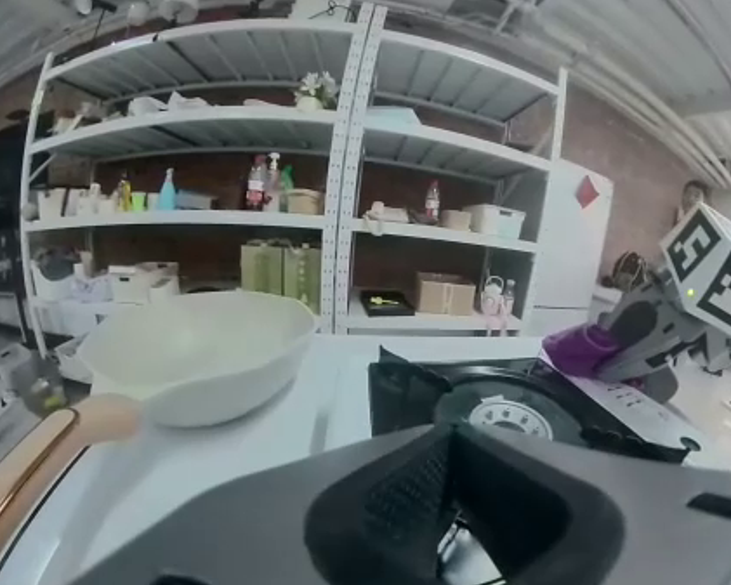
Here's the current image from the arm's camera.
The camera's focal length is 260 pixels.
nearest pick (pixel (268, 78), pixel (322, 384)): pixel (322, 384)
deeper object, pixel (509, 446) vs pixel (466, 379): pixel (466, 379)
depth of pixel (657, 200): 162.6 cm
straight-line distance pixel (657, 200) to pixel (322, 384): 355.8 cm
3D distance between pixel (466, 379) and pixel (268, 78): 196.9 cm
pixel (459, 91) distance from lens: 124.4 cm
point-to-point distance pixel (459, 91)–pixel (509, 446): 175.4 cm
pixel (259, 195) depth (from camera): 110.4 cm
